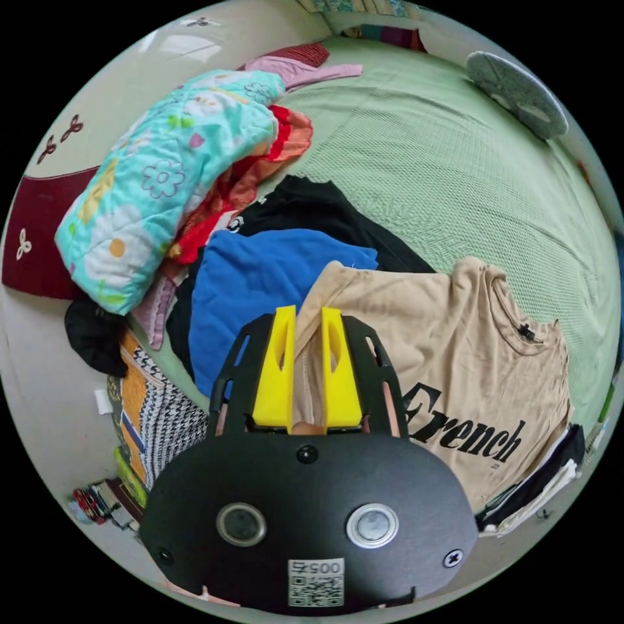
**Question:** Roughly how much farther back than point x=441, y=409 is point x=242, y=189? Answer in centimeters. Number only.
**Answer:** 7.8

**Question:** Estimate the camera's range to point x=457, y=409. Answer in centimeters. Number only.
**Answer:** 19.0

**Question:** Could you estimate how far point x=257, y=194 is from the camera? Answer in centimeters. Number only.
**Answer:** 27.9

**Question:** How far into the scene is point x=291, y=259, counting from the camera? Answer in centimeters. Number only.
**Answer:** 21.5

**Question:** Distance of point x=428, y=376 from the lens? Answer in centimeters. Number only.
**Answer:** 20.0

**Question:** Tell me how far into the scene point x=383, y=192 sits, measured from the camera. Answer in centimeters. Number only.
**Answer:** 22.6

